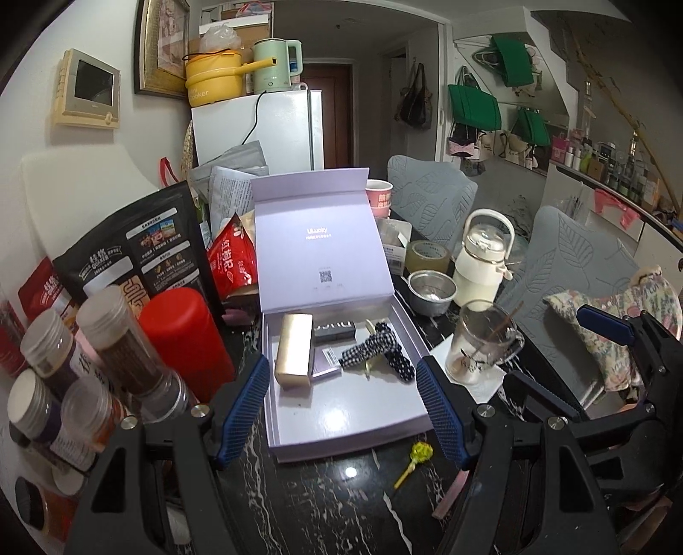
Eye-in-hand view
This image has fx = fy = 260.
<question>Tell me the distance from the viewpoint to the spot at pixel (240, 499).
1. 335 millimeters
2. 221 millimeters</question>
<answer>2</answer>
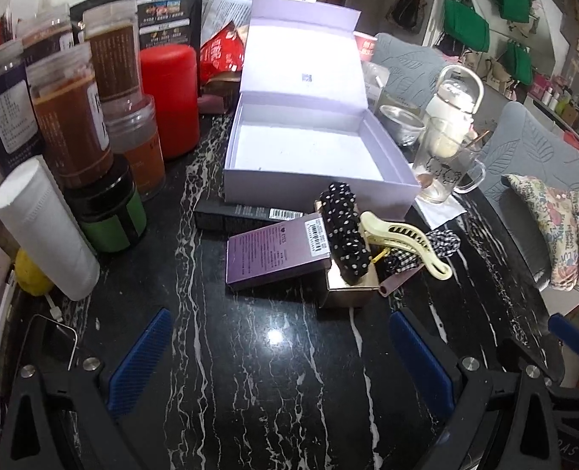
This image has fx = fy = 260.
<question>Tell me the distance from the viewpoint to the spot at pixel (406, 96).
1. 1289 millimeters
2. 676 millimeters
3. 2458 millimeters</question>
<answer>2</answer>
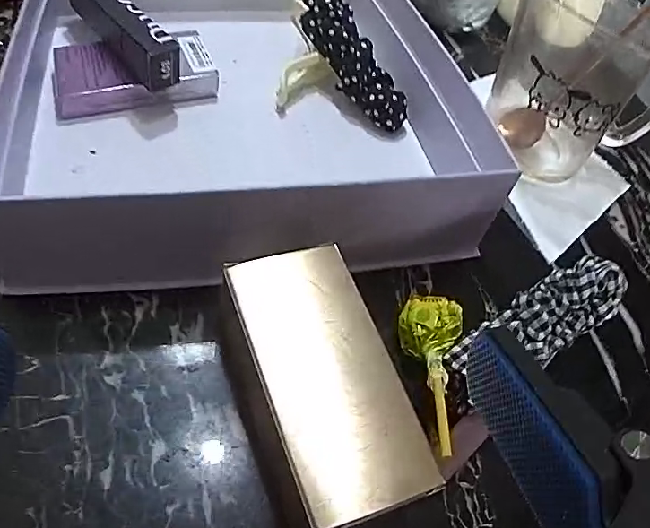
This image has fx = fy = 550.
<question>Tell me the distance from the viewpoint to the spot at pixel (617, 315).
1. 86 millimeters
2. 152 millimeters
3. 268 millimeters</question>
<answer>3</answer>
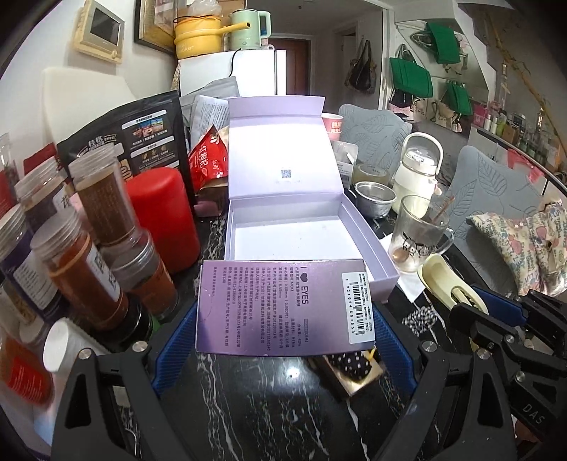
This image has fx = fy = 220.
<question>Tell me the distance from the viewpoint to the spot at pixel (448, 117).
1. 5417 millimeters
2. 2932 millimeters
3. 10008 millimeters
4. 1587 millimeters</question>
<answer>4</answer>
